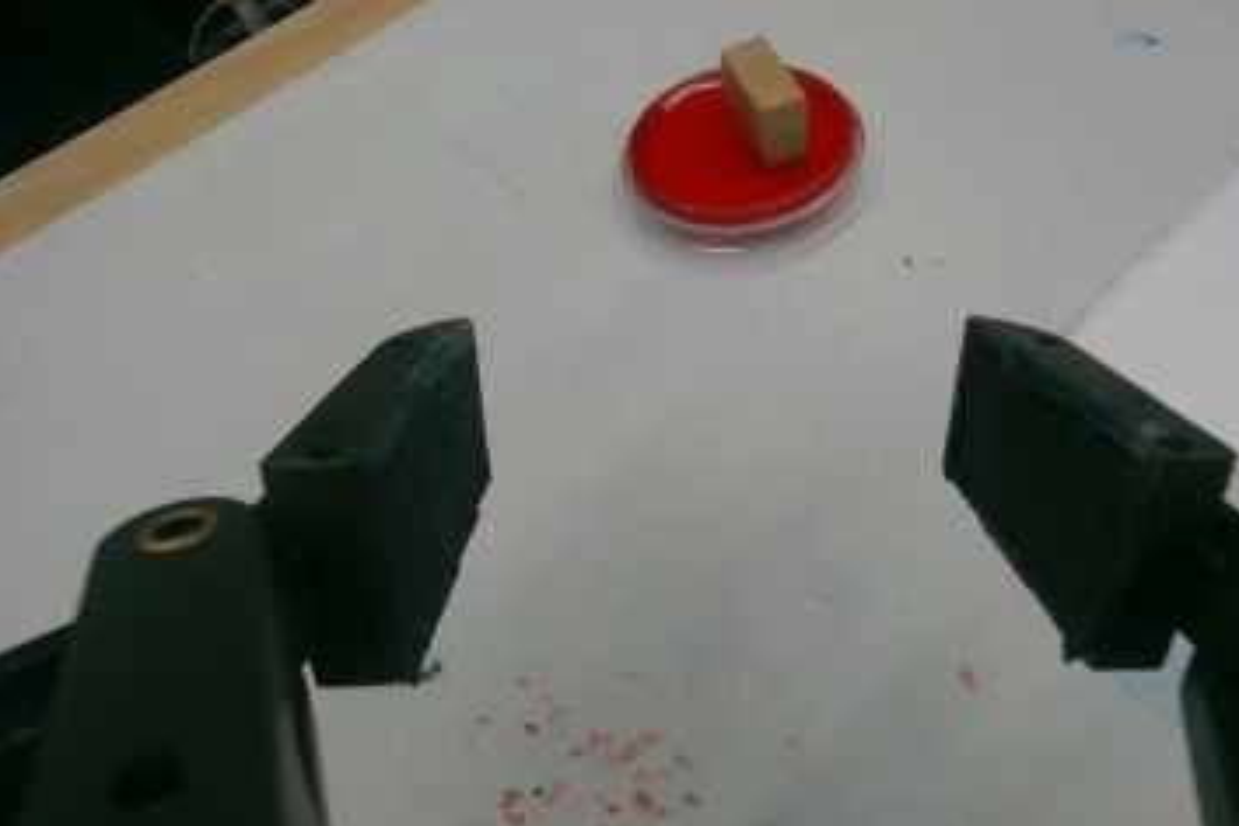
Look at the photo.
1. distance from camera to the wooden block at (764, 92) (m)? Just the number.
0.225
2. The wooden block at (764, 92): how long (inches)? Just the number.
1.6
